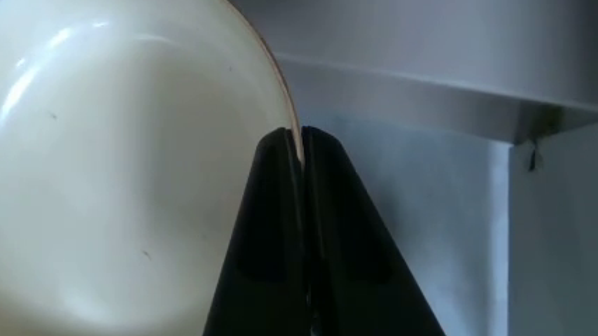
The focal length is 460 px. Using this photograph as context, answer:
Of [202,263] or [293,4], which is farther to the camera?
[293,4]

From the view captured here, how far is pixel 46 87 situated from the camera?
6.86 inches

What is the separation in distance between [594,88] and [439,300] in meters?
0.50

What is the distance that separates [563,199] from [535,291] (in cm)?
11.5

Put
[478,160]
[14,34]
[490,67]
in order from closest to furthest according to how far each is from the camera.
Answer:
[14,34] → [490,67] → [478,160]

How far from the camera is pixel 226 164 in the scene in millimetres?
165

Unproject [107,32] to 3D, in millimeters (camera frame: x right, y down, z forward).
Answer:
(-74, -52, 171)

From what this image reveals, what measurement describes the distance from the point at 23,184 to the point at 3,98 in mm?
35

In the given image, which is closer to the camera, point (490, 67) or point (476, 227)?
point (490, 67)

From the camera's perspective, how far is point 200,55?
0.17 m

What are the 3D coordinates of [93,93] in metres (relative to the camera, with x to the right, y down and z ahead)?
(-0.081, -0.029, 0.174)

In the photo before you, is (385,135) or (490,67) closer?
(490,67)

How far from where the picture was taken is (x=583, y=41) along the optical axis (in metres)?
0.40

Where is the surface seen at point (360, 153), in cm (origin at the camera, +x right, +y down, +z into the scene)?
(10.7, -2.6, 80.9)

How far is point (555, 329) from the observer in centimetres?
45.5

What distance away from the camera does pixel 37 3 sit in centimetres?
16.0

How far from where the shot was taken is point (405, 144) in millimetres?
791

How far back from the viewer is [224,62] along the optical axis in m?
0.16

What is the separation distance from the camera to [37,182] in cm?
17.3

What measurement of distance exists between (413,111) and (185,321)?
22.33 inches

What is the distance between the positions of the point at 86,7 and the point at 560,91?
1.267 feet

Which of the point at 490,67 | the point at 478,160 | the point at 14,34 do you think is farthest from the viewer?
the point at 478,160

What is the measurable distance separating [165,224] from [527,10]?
0.39m
